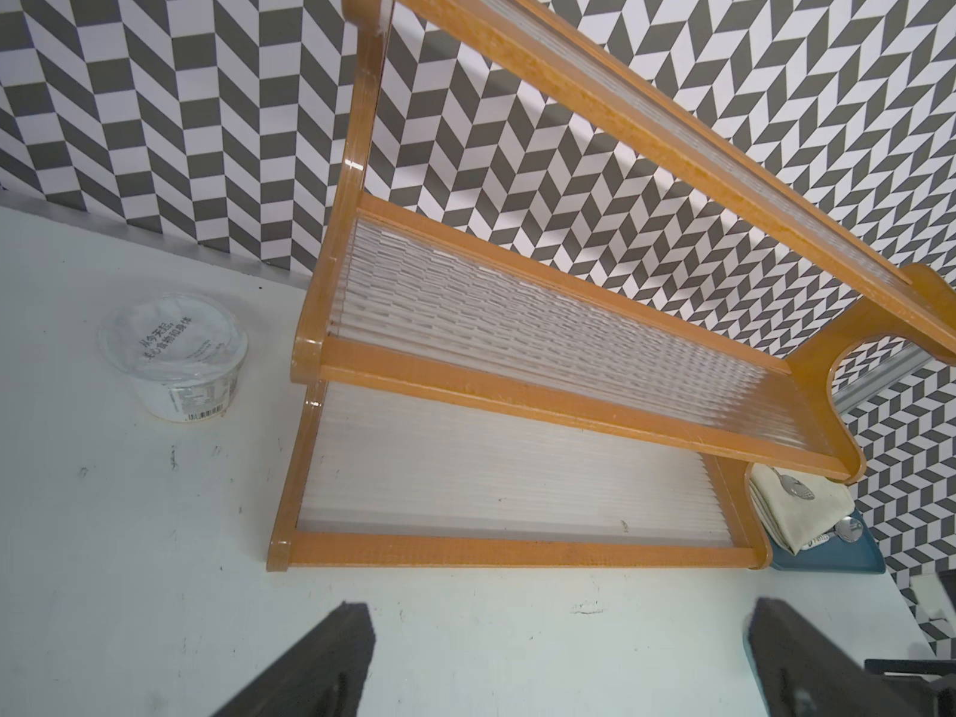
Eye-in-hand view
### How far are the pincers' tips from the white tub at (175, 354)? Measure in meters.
0.280m.

